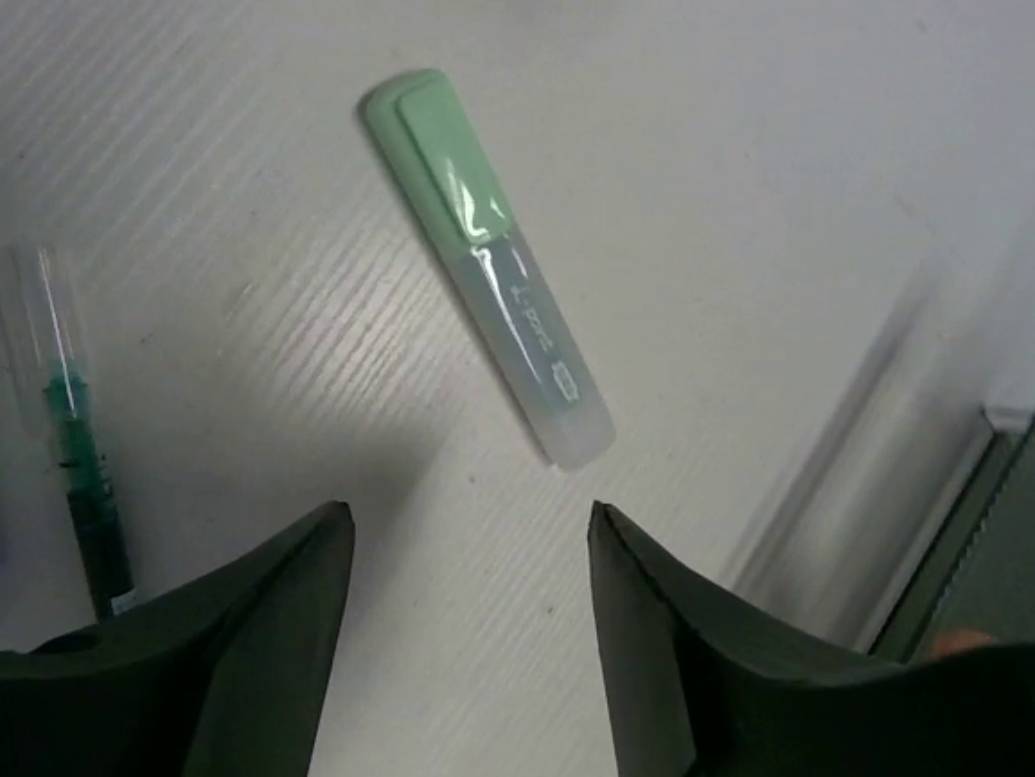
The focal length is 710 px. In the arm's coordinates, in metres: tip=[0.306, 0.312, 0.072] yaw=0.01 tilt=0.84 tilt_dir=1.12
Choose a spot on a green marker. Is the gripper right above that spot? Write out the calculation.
Green marker: pixel (33, 286)
Spot straight below the gripper: (384, 471)
Error right in the picture ≈ -0.083 m
Error up in the picture ≈ 0.049 m
Picture right, in the arm's axes = (cos(yaw), sin(yaw)) = (cos(0.01), sin(0.01)) = (1.000, 0.010)
Picture up, in the arm's axes = (-sin(yaw), cos(yaw)) = (-0.010, 1.000)
Move = error right · picture right + error up · picture up = -0.083 · (1.000, 0.010) + 0.049 · (-0.010, 1.000) = (-0.083, 0.048) m
Goal = tip + move = (0.306, 0.312) + (-0.083, 0.048) = (0.223, 0.360) m
Distance to move = √((-0.083)² + 0.048²) = 0.096 m
Lined up (within 0.02 m)? 0.096 ≥ 0.02, so no
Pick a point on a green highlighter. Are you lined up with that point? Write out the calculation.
Green highlighter: pixel (415, 117)
Spot straight below the gripper: (384, 471)
Error right in the picture ≈ 0.006 m
Error up in the picture ≈ 0.093 m
Picture right, in the arm's axes = (cos(yaw), sin(yaw)) = (cos(0.01), sin(0.01)) = (1.000, 0.010)
Picture up, in the arm's axes = (-sin(yaw), cos(yaw)) = (-0.010, 1.000)
Move = error right · picture right + error up · picture up = 0.006 · (1.000, 0.010) + 0.093 · (-0.010, 1.000) = (0.005, 0.093) m
Goal = tip + move = (0.306, 0.312) + (0.005, 0.093) = (0.311, 0.405) m
Distance to move = √(0.005² + 0.093²) = 0.093 m
Lined up (within 0.02 m)? 0.093 ≥ 0.02, so no
